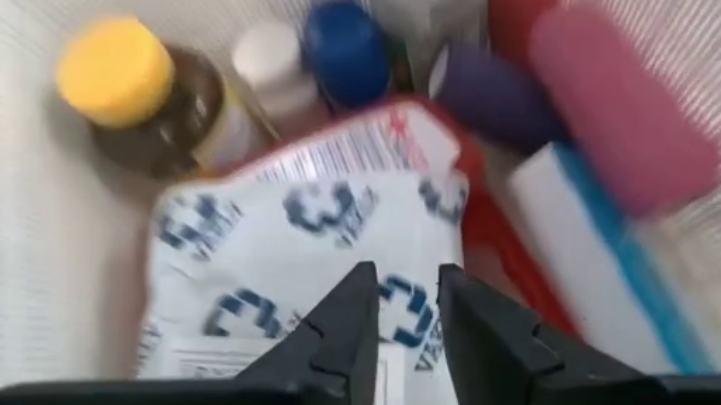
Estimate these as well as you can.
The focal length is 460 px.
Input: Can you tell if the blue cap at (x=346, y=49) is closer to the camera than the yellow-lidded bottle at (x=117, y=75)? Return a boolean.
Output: False
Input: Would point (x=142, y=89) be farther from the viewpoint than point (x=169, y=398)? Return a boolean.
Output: True
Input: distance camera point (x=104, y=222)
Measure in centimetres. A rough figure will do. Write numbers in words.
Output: Twenty-two centimetres.
